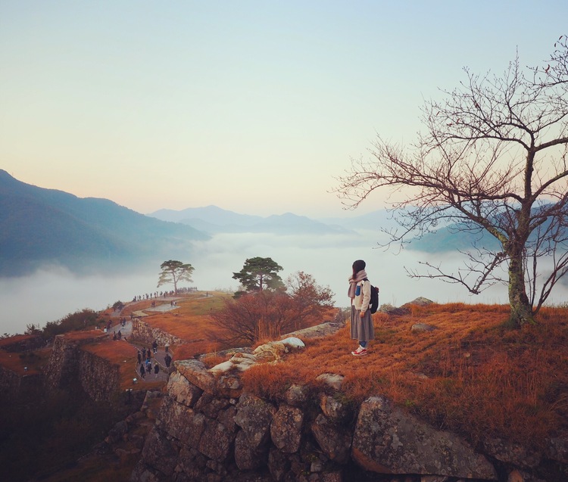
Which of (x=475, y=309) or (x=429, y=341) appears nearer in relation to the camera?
(x=429, y=341)

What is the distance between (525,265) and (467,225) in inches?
63.5

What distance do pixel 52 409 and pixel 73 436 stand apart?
9.75 metres

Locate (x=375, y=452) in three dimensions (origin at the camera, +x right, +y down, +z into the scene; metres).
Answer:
(1.83, 4.23, 6.45)

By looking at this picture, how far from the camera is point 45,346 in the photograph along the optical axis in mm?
50375

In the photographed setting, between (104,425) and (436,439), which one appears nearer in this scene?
(436,439)

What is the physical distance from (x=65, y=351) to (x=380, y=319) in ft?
139

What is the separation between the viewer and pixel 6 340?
50844mm

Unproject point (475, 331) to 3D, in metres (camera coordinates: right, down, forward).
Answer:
(5.46, 2.58, 9.14)

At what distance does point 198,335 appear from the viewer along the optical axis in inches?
1476

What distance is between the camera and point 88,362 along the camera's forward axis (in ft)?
125

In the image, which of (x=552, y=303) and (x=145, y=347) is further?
(x=145, y=347)

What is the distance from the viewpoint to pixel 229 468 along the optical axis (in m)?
8.26

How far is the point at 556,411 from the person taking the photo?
577cm

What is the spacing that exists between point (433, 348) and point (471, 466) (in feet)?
11.3

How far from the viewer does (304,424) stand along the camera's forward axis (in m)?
7.55

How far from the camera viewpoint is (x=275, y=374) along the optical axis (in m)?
8.43

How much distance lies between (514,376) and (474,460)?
1910 mm

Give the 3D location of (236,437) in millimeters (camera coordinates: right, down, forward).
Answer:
(-1207, 5022, 8203)

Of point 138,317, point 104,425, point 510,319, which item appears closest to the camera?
point 510,319

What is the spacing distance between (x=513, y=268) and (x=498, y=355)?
8.41ft

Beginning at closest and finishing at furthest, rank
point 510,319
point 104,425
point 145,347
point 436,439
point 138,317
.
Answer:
1. point 436,439
2. point 510,319
3. point 104,425
4. point 145,347
5. point 138,317

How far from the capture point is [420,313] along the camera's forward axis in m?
13.6
